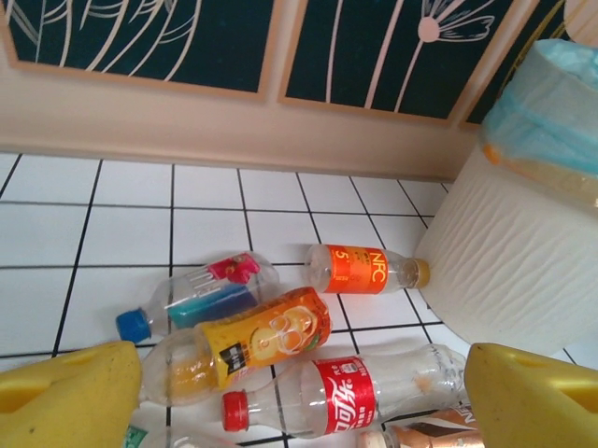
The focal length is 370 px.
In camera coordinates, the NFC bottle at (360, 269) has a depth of 17 inches.
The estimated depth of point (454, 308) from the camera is 18 inches.
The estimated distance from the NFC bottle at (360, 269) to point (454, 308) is 5 inches.
